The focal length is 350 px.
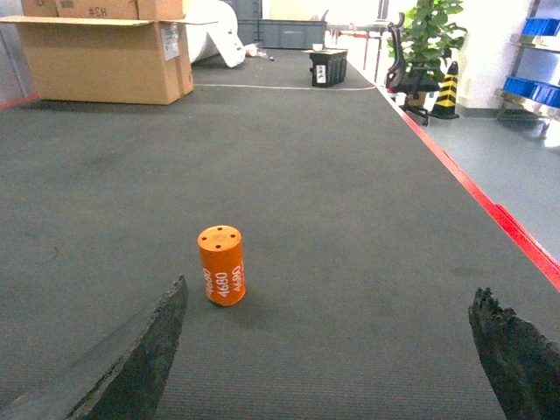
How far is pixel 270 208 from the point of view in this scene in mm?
594

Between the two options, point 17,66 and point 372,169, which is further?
point 17,66

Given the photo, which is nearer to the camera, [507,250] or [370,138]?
[507,250]

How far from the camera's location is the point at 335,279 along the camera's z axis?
0.439m

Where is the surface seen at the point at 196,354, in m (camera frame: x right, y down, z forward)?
(-0.087, 0.133, 0.342)

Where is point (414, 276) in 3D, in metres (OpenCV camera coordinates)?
(0.163, 0.074, 0.448)

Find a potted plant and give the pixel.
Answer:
[424,40]

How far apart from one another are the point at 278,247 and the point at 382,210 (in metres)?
0.210

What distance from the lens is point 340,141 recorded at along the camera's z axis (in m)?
0.905

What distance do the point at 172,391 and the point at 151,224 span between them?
28.9cm

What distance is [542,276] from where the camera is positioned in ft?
1.494

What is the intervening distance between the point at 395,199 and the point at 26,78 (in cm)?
139.1

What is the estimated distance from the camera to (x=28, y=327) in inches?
14.30

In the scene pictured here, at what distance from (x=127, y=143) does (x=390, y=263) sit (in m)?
0.695

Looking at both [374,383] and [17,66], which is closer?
[374,383]

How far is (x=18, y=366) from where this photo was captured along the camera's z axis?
326mm

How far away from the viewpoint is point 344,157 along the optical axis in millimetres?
814

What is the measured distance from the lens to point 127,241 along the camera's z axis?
49.6cm
